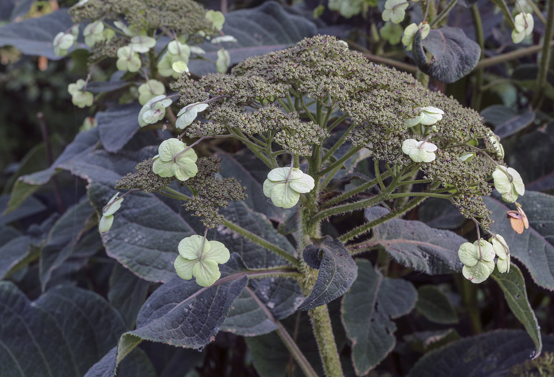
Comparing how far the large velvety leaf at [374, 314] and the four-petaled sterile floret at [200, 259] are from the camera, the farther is the large velvety leaf.
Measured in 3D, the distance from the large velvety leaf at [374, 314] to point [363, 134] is 17.6 centimeters.
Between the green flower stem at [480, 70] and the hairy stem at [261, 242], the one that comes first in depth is the hairy stem.
